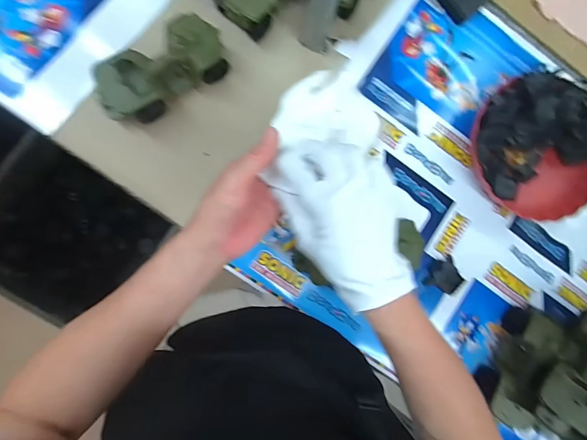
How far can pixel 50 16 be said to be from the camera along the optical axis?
1.741ft

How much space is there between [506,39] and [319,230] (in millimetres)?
542

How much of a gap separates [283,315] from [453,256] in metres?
0.327

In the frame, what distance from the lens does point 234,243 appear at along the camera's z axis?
309mm

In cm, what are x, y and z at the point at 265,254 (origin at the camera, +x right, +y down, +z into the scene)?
(-4.3, 5.4, 54.6)

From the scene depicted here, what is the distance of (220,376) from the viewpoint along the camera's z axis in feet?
1.277

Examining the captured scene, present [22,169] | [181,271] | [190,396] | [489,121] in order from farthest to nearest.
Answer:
[22,169] → [489,121] → [190,396] → [181,271]

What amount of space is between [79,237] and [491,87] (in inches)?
43.13

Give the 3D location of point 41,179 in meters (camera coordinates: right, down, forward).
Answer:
(-0.655, -0.106, 0.942)

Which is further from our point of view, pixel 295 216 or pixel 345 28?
pixel 345 28

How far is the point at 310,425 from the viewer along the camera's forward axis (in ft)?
1.186

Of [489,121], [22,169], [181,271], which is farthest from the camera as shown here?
[22,169]

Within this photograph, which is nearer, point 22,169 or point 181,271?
point 181,271

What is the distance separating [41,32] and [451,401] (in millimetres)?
706

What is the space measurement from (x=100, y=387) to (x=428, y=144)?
54.3 cm

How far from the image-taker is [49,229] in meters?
0.987

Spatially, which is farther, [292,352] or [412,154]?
[412,154]

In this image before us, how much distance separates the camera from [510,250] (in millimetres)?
577

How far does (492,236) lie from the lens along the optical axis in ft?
1.878

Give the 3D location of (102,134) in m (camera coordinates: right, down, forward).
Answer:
(-0.284, -0.128, 0.535)

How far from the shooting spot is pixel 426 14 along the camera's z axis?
0.581 m

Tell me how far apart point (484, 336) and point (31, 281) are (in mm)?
1107

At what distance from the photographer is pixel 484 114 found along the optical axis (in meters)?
0.539
